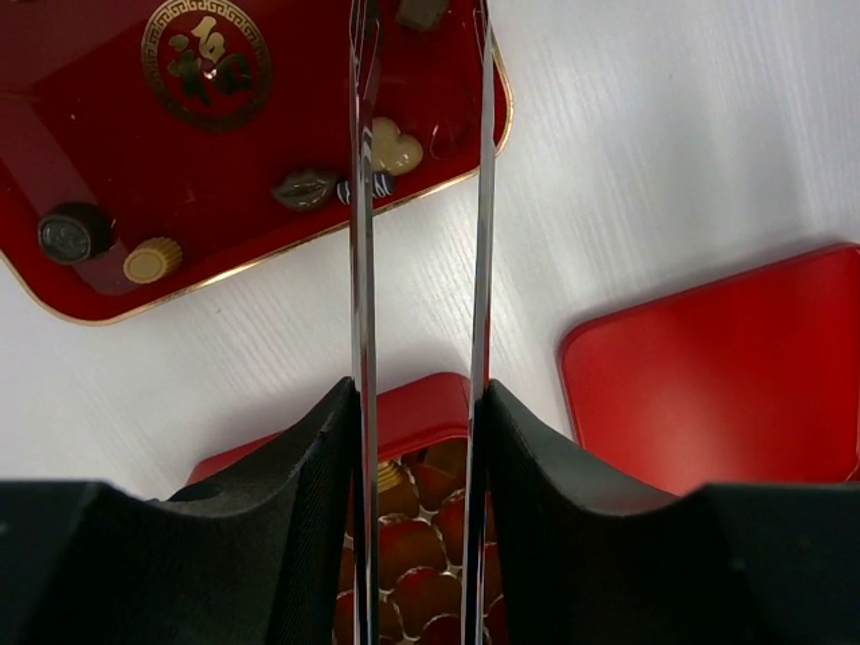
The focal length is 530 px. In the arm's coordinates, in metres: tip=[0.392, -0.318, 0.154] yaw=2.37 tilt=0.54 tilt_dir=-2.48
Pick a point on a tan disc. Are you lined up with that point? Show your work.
Tan disc: at (156, 258)
Spot straight below the gripper: (400, 273)
Gap right in the image ≈ -0.114 m
Gap up in the image ≈ 0.014 m
Image right, in the arm's axes = (cos(yaw), sin(yaw)) = (cos(2.37), sin(2.37)) = (-0.717, 0.697)
Image up, in the arm's axes = (-sin(yaw), cos(yaw)) = (-0.697, -0.717)
Move = gap right * image right + gap up * image up = -0.114 * (-0.717, 0.697) + 0.014 * (-0.697, -0.717) = (0.072, -0.089) m
Target = tip + move = (0.392, -0.318) + (0.072, -0.089) = (0.464, -0.407) m
Length of the move = sqrt(0.072^2 + (-0.089)^2) = 0.114 m
Lined up (within 0.02 m)? 0.114 >= 0.02, so no
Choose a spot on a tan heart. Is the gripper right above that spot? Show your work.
Tan heart: at (398, 153)
Spot straight below the gripper: (400, 273)
Gap right in the image ≈ -0.001 m
Gap up in the image ≈ 0.059 m
Image right, in the arm's axes = (cos(yaw), sin(yaw)) = (cos(2.37), sin(2.37)) = (-0.717, 0.697)
Image up, in the arm's axes = (-sin(yaw), cos(yaw)) = (-0.697, -0.717)
Move = gap right * image right + gap up * image up = -0.001 * (-0.717, 0.697) + 0.059 * (-0.697, -0.717) = (-0.040, -0.043) m
Target = tip + move = (0.392, -0.318) + (-0.040, -0.043) = (0.352, -0.361) m
Length of the move = sqrt((-0.040)^2 + (-0.043)^2) = 0.059 m
Lined up (within 0.02 m)? 0.059 >= 0.02, so no
